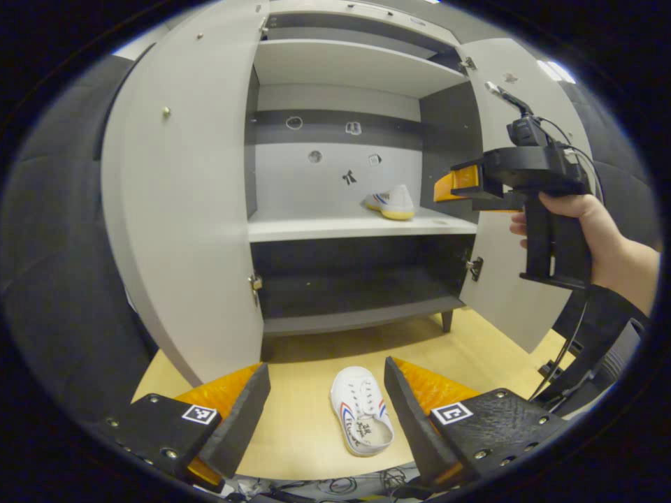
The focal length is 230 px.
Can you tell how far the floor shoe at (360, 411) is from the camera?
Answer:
Its depth is about 27.4 cm.
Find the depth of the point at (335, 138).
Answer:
Somewhere near 55.4 cm.
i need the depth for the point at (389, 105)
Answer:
Roughly 53.5 cm from the viewpoint.
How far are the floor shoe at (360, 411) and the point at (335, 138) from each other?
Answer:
Approximately 71.5 cm.
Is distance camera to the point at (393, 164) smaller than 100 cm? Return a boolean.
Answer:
True
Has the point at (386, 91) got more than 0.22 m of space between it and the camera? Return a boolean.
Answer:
True
